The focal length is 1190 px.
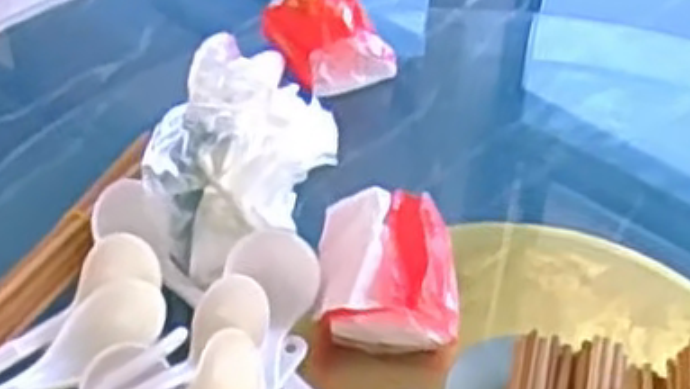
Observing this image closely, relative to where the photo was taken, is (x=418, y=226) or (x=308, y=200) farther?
(x=308, y=200)

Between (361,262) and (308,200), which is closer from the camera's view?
(361,262)

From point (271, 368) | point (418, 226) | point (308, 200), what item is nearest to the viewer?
point (271, 368)

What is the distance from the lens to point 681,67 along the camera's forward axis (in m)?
1.265

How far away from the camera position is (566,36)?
4.224 feet

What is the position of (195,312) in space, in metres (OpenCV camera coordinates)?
(-0.114, 0.090, 0.901)

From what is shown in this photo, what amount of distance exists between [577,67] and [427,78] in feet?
0.536

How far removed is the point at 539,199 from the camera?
1138 millimetres

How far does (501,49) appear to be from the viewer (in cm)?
126.5

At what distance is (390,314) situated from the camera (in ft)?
2.938

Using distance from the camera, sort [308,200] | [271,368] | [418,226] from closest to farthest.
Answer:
[271,368] → [418,226] → [308,200]

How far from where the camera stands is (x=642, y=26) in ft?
4.311

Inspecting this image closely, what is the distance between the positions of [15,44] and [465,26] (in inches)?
18.81

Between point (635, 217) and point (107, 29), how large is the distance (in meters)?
0.574

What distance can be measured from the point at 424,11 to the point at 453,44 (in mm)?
75

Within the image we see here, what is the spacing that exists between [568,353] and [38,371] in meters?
0.385

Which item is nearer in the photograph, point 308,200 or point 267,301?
point 267,301

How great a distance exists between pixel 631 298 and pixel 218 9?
570mm

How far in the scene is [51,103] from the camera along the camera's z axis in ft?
3.811

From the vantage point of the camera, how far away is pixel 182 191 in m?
0.966

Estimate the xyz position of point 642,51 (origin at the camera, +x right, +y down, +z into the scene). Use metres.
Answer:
(0.305, -0.148, 1.276)

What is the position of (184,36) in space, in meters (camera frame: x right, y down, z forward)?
(-0.170, -0.167, 1.255)

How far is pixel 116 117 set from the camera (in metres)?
1.157
